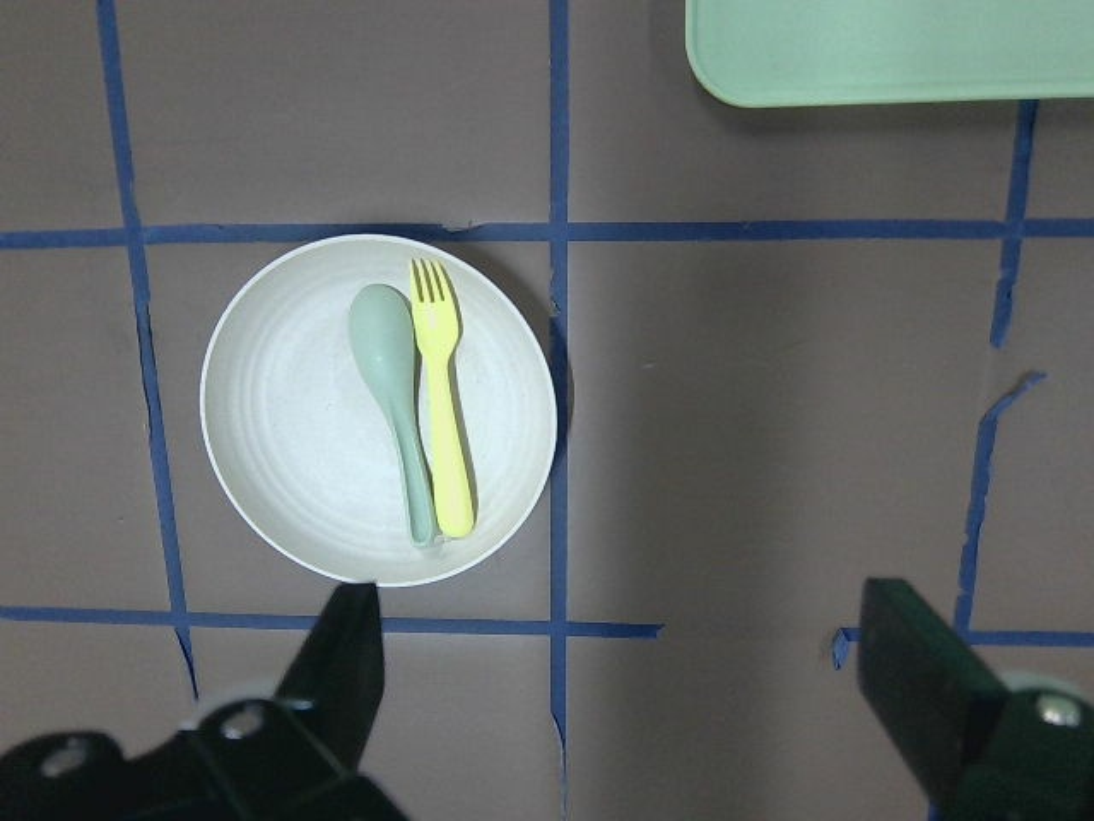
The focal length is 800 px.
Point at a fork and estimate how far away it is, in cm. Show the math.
Position in the image: (435, 312)
Edge pixels: (429, 260), (461, 535)
Size in the image = √((461 - 429)² + (535 - 260)²) = 277 px
Physical size ≈ 15.5 cm
Distance from the camera = focal length × physical size / size in the image = 800 × 15.5 / 277 = 44.8 cm
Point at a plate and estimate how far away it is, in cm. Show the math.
Position in the image: (294, 428)
Edge pixels: (249, 282), (506, 540)
Size in the image = √((506 - 249)² + (540 - 282)²) = 364 px
Physical size ≈ 19.6 cm
Distance from the camera = focal length × physical size / size in the image = 800 × 19.6 / 364 = 43.1 cm
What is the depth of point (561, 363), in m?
0.450
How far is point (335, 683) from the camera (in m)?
0.116
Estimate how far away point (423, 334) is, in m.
0.436
